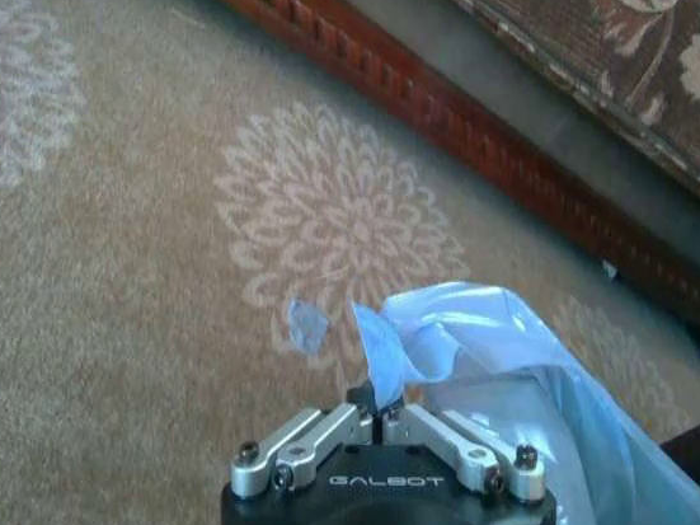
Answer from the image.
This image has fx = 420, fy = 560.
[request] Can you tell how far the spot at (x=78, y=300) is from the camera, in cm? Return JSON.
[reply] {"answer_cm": 40.3}
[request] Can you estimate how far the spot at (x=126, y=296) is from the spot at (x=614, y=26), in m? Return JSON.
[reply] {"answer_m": 0.639}
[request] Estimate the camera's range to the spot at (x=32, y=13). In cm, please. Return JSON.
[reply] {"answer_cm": 53.8}
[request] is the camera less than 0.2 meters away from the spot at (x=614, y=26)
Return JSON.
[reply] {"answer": false}
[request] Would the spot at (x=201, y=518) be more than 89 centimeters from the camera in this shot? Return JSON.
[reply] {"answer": false}
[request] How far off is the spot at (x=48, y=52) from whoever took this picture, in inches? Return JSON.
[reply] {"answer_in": 20.5}
